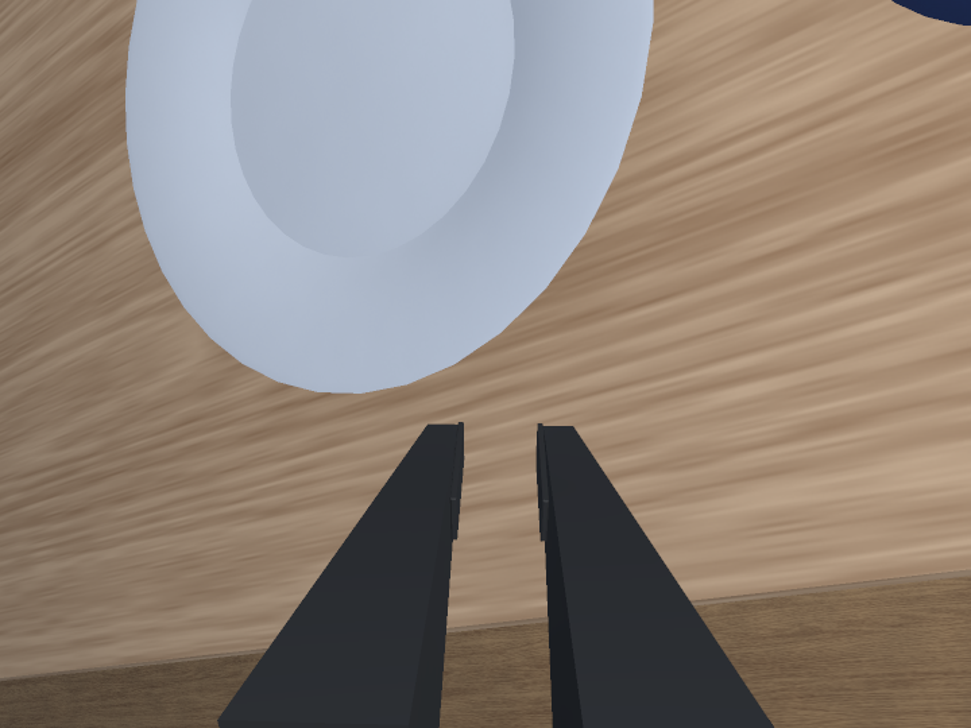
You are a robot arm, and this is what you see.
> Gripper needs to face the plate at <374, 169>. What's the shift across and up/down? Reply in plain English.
The lateral and vertical move bringing the gripper in line with the plate is 0.040m to the left and 0.016m up.
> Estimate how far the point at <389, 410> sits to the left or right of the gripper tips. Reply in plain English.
The off-center distance of the point at <389, 410> from the gripper centerline is 0.035m to the left.
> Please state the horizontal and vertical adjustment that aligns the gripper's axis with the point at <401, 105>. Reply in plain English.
The alignment correction needed for the point at <401, 105> in the gripper's frame is 0.031m to the left and 0.034m up.
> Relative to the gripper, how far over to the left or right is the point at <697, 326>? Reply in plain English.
Laterally, the point at <697, 326> lies away from the gripper tips by 0.049m to the right.
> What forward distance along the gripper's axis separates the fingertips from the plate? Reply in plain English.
The remaining forward travel before the fingers are even with the plate is 0.122m.
